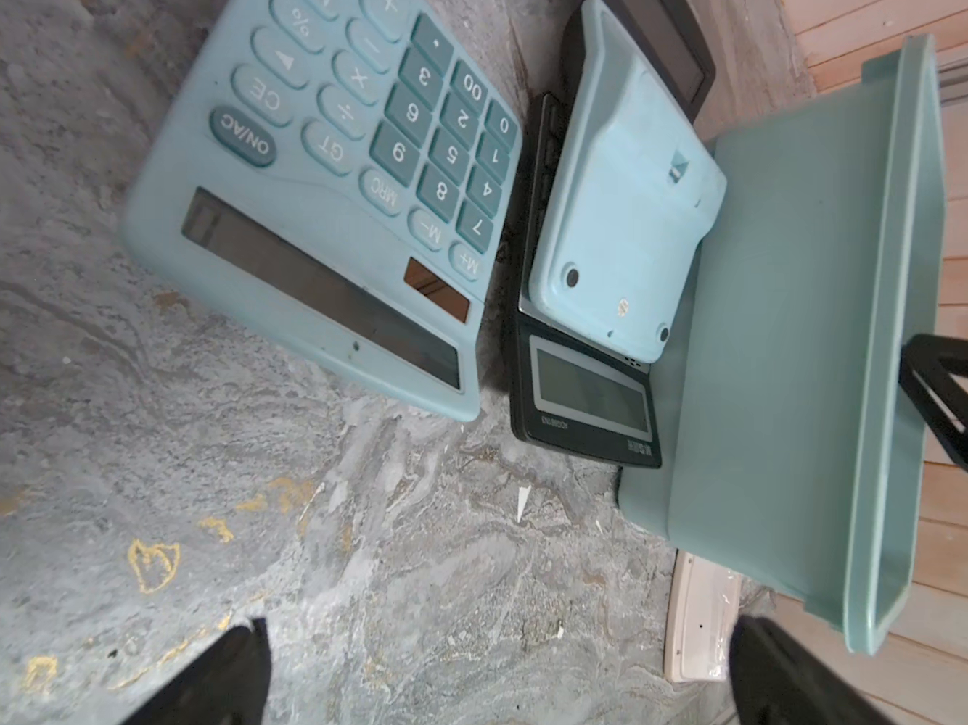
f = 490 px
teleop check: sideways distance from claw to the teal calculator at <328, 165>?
Maybe 52 millimeters left.
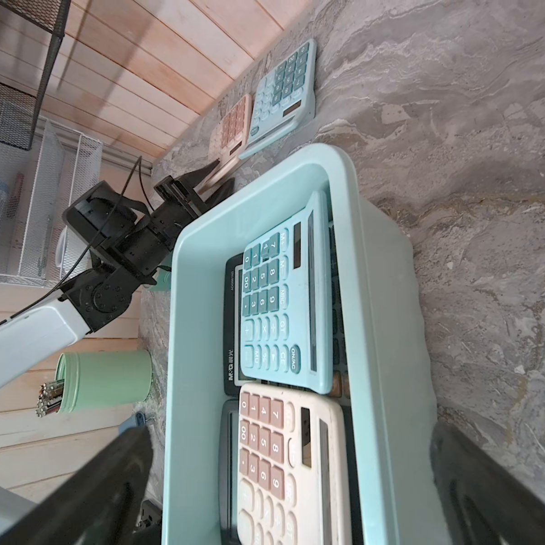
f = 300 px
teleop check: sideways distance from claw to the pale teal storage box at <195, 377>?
Maybe 95 millimeters left.
